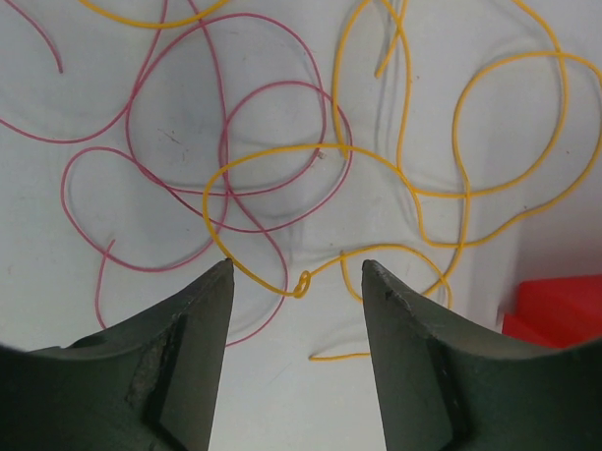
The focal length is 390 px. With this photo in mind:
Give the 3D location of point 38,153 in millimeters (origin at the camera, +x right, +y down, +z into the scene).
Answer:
(-114, -31, 165)

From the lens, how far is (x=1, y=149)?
162 millimetres

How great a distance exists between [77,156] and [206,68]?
6.9cm

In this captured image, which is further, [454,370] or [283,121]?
[283,121]

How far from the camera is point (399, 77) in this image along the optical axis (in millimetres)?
189

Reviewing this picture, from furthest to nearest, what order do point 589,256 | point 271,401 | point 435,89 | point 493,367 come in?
point 589,256 → point 271,401 → point 435,89 → point 493,367

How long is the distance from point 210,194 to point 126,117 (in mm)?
50

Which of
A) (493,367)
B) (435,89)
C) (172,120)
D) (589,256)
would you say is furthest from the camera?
(589,256)

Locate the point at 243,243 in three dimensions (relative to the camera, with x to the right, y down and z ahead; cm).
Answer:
(-2.9, 0.9, 19.3)

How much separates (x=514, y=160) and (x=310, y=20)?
0.135 meters

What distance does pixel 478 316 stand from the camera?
0.766 feet

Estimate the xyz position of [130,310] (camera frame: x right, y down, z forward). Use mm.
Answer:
(-84, 42, 189)

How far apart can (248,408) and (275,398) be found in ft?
0.053

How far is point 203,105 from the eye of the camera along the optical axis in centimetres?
17.4

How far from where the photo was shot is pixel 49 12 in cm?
15.4

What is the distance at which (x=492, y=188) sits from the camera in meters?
0.214

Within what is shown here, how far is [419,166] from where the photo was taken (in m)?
0.203

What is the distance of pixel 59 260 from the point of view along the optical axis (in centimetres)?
17.7

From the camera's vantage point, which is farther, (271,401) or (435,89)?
(271,401)

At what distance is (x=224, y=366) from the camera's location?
20.7cm

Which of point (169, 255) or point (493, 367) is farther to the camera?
point (169, 255)

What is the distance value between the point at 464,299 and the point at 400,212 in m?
0.071

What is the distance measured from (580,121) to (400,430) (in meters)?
0.211
